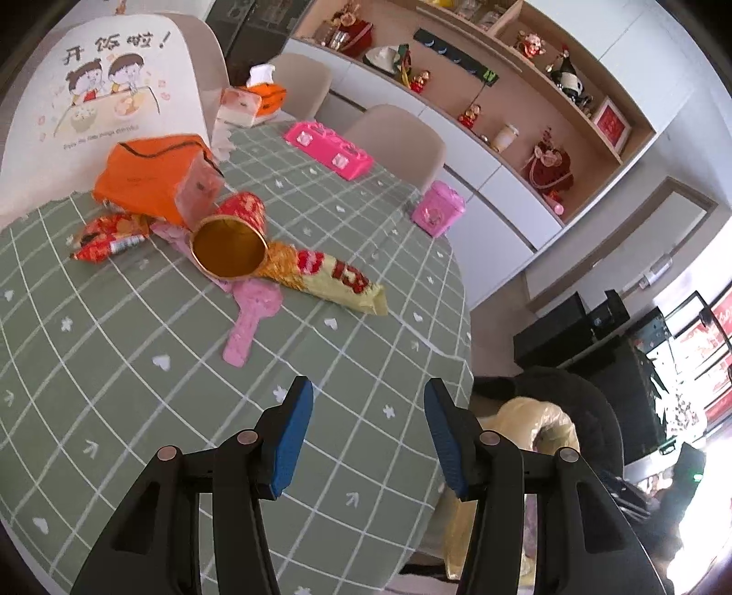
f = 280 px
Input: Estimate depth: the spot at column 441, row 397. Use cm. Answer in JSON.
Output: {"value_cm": 9.8}
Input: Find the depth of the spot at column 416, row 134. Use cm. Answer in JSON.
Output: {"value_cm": 89.1}
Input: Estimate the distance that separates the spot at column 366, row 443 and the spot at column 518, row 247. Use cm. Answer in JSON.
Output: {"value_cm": 125.3}
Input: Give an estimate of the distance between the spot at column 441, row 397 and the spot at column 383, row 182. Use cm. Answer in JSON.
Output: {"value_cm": 57.8}
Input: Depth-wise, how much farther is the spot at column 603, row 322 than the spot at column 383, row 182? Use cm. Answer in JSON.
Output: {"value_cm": 89.9}
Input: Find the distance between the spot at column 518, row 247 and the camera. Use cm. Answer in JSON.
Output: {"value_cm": 117.8}
